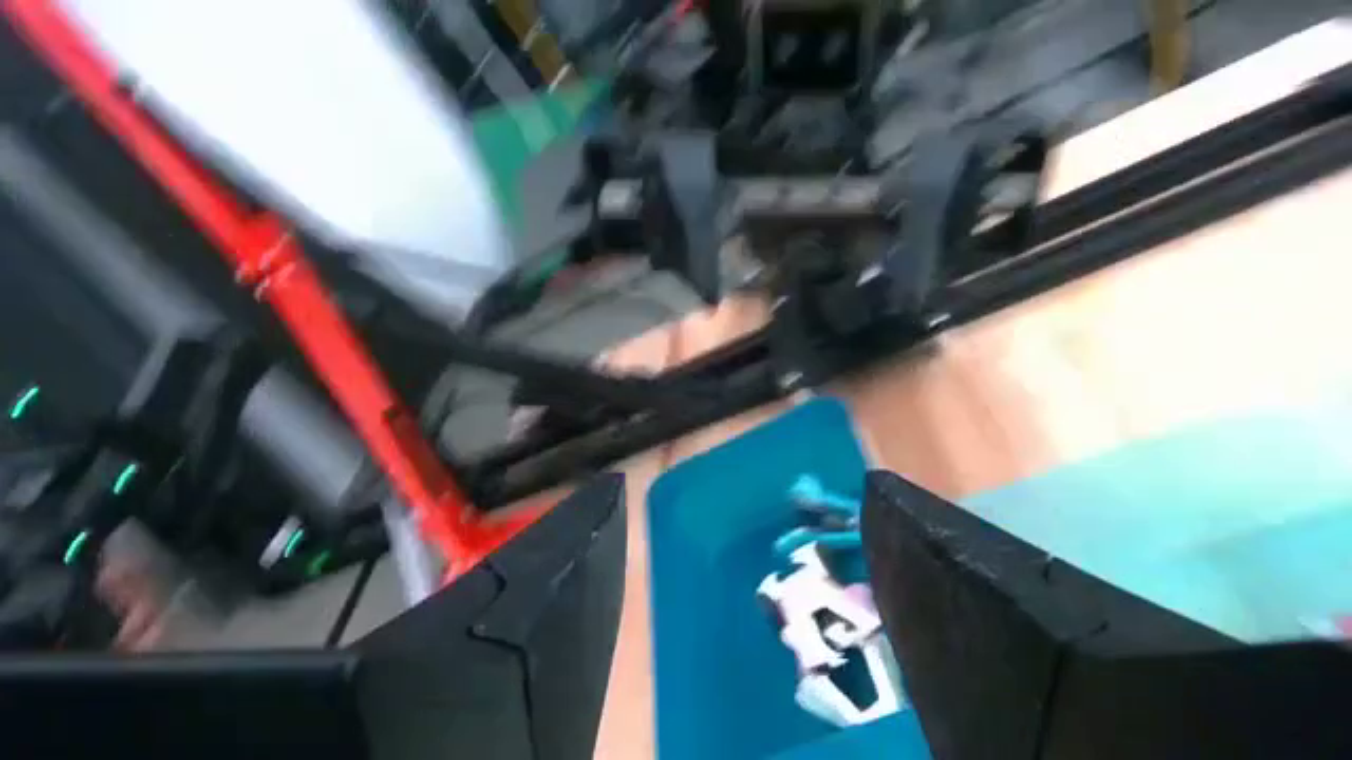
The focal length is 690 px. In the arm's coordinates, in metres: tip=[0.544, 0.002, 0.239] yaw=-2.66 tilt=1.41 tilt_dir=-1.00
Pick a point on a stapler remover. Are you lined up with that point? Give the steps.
Stapler remover: at (824, 602)
Where the gripper would land if it went straight down: below the picture
Gap right in the picture ≈ -0.043 m
Gap up in the picture ≈ 0.148 m
Picture right, in the arm's axes = (cos(yaw), sin(yaw)) = (cos(-2.66), sin(-2.66)) = (-0.886, -0.463)
Picture up, in the arm's axes = (-sin(yaw), cos(yaw)) = (0.463, -0.886)
Move = gap right · picture right + gap up · picture up = -0.043 · (-0.886, -0.463) + 0.148 · (0.463, -0.886) = (0.107, -0.111) m
Target = tip + move = (0.544, 0.002) + (0.107, -0.111) = (0.651, -0.109) m
Distance to move = √(0.107² + (-0.111)²) = 0.154 m
Lined up (within 0.02 m)? 0.154 ≥ 0.02, so no
